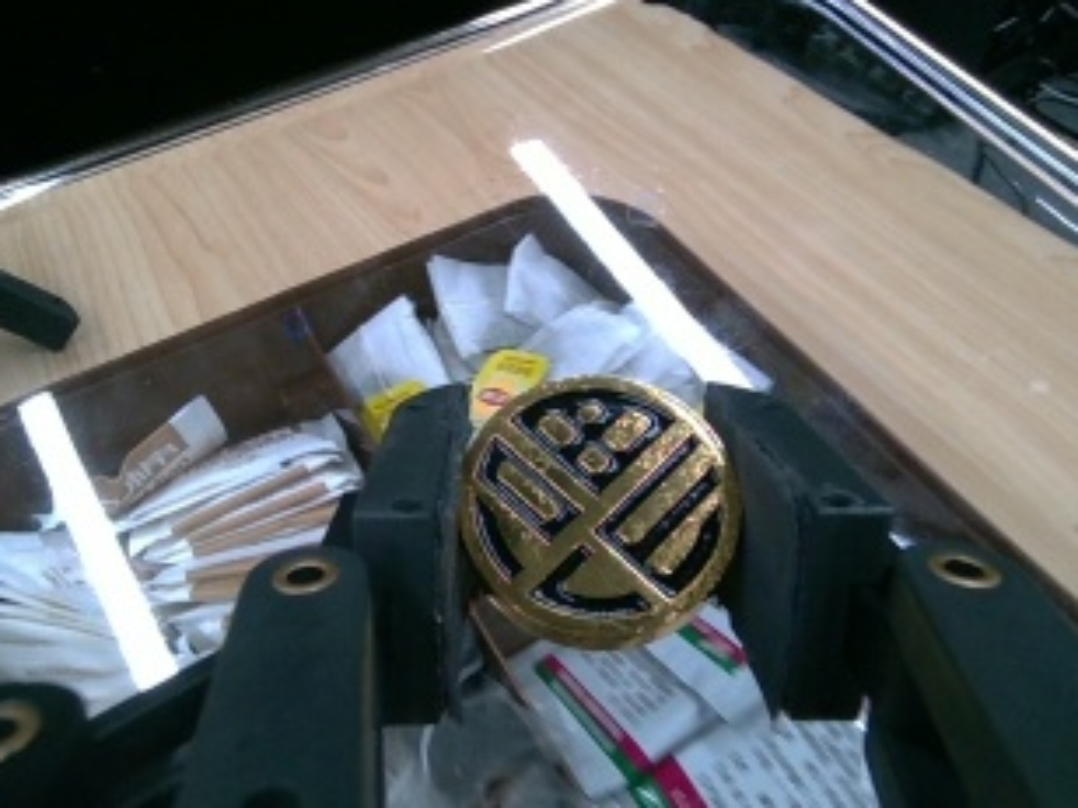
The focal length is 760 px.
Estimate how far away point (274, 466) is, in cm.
24.0
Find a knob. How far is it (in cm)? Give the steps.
Location: (596, 505)
Edge pixels: (600, 379), (600, 648)
Apparent span = 648 - 379 = 269 px
Real span ≈ 3.3 cm
Distance = focal length × real span / apparent span = 760 × 3.3 / 269 = 9.3 cm
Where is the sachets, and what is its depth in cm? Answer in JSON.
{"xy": [236, 494], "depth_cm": 23.3}
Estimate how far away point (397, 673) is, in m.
0.07
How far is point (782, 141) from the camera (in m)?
0.41
